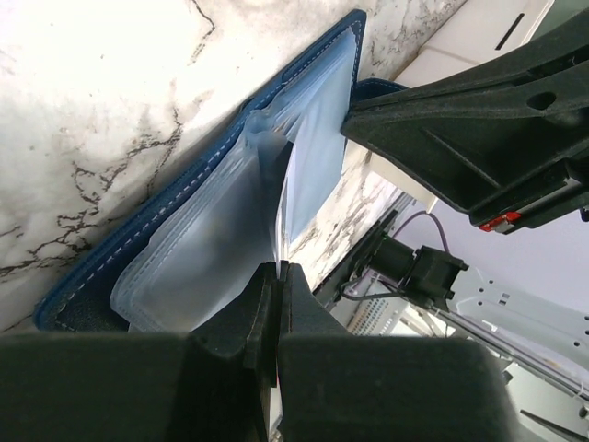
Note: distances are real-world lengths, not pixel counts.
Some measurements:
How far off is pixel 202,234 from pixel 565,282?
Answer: 86.6 centimetres.
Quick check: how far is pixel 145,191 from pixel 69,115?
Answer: 3.1 centimetres.
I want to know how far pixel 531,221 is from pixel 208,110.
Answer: 16.0 centimetres.
